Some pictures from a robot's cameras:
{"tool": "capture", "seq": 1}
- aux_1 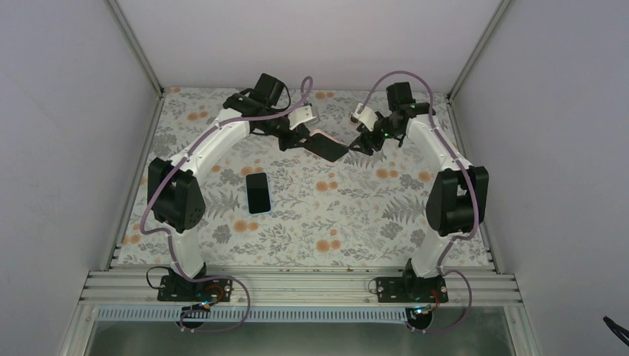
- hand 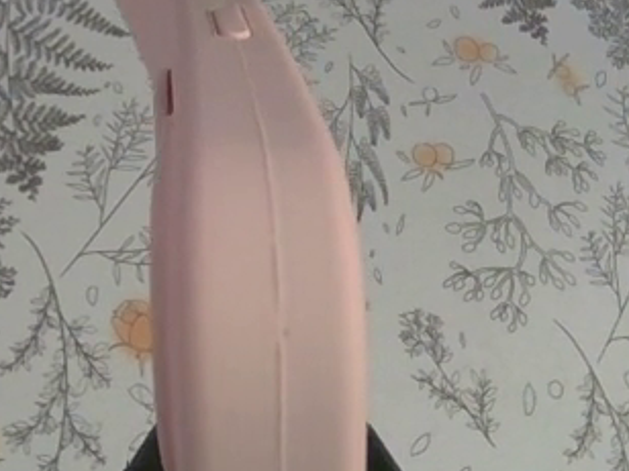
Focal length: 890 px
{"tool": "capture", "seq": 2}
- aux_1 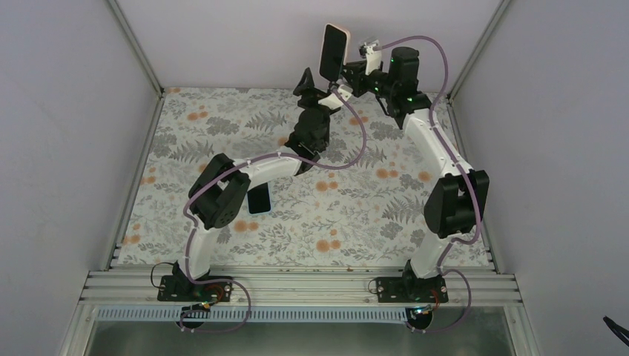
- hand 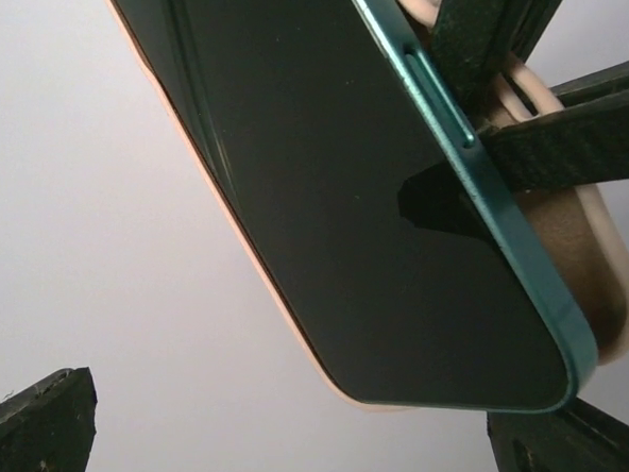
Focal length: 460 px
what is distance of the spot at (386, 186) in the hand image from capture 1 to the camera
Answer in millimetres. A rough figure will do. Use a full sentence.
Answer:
The spot at (386, 186) in the hand image from capture 1 lies at roughly 357 mm from the camera.
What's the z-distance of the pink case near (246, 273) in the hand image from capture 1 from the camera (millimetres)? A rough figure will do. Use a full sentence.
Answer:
The picture puts the pink case near (246, 273) in the hand image from capture 1 at a depth of 59 mm.
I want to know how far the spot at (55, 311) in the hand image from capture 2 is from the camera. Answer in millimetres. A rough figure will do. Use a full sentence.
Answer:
The spot at (55, 311) in the hand image from capture 2 has a depth from the camera of 399 mm.
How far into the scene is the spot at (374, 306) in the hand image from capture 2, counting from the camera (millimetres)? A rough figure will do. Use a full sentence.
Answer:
Seen from the camera, the spot at (374, 306) in the hand image from capture 2 lies at a depth of 98 mm.
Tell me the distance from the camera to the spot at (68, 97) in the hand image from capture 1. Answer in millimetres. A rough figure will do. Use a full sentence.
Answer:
The spot at (68, 97) in the hand image from capture 1 has a depth from the camera of 344 mm.
